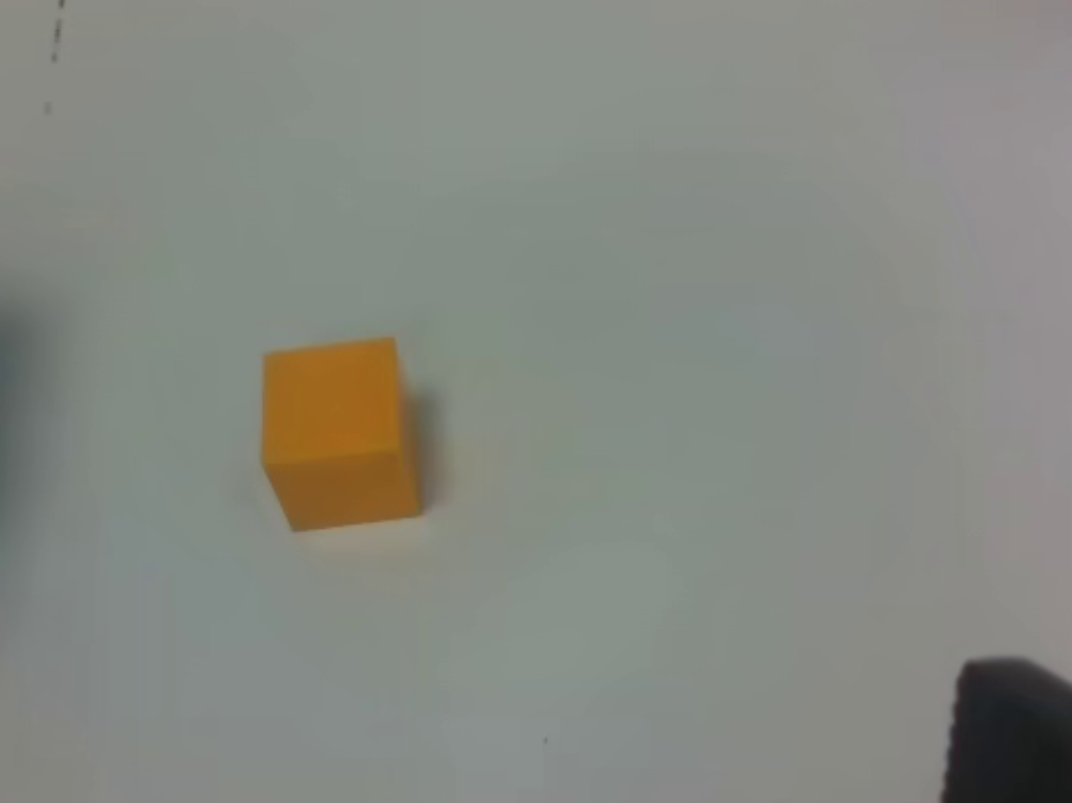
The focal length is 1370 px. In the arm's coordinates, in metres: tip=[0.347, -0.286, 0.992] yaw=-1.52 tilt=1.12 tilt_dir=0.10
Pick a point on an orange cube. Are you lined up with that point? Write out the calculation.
Orange cube: pixel (342, 433)
Spot straight below the gripper: below the image
Offset right in the image ~ -0.017 m
Offset up in the image ~ 0.156 m
Image right, in the arm's axes = (cos(yaw), sin(yaw)) = (cos(-1.52), sin(-1.52)) = (0.051, -0.999)
Image up, in the arm's axes = (-sin(yaw), cos(yaw)) = (0.999, 0.051)
Move = offset right * image right + offset up * image up = -0.017 * (0.051, -0.999) + 0.156 * (0.999, 0.051) = (0.155, 0.025) m
Goal = tip + move = (0.347, -0.286) + (0.155, 0.025) = (0.502, -0.261) m
Distance to move = sqrt(0.155**2 + 0.025**2) = 0.157 m
Lined up (within 0.02 m)? 0.157 >= 0.02, so no
